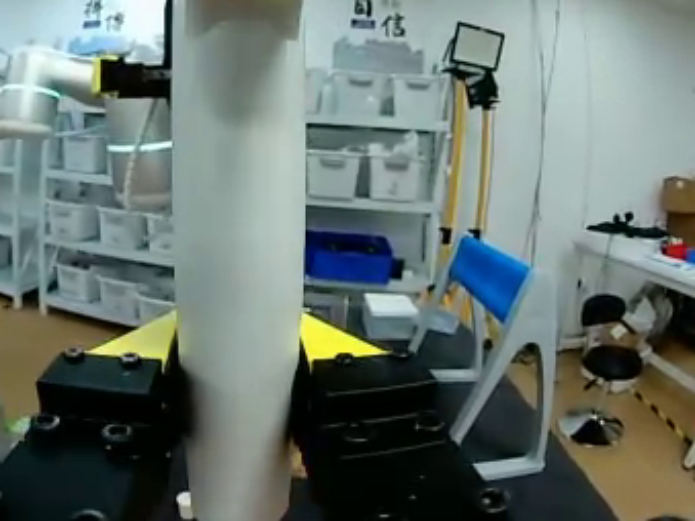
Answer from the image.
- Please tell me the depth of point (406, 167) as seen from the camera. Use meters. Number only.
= 2.1
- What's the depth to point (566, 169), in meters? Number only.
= 2.8
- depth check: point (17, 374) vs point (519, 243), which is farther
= point (519, 243)
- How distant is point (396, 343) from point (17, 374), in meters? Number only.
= 1.8
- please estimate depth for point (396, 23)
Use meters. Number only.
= 2.5
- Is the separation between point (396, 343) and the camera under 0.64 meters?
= Nope
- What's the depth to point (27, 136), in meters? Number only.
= 0.6
